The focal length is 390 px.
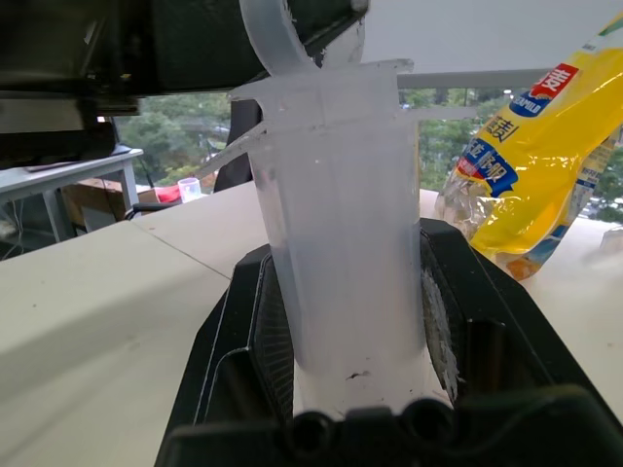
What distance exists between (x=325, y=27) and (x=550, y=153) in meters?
0.294

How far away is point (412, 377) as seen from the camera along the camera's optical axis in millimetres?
87

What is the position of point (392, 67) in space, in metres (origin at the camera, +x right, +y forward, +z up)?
(0.015, 0.068, 0.029)

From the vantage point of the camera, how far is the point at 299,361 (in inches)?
3.57

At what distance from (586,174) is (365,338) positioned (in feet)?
0.982

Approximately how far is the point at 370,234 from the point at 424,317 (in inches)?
0.94

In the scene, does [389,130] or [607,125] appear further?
[607,125]

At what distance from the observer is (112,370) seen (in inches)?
10.61

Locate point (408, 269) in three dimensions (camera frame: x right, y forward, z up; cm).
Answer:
(2.1, 8.0, -0.7)

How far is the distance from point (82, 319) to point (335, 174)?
331 millimetres

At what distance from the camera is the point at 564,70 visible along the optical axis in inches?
11.88

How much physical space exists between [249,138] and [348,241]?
0.028 metres

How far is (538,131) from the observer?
303 millimetres

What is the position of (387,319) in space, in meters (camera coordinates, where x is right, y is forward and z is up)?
(0.017, 0.082, -0.018)

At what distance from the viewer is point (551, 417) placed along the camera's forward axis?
5.6 centimetres

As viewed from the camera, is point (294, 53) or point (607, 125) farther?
point (607, 125)

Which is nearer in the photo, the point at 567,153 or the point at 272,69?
the point at 272,69

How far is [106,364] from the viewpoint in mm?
275

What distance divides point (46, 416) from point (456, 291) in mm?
271

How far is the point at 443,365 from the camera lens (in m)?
0.071

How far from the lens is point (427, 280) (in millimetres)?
78
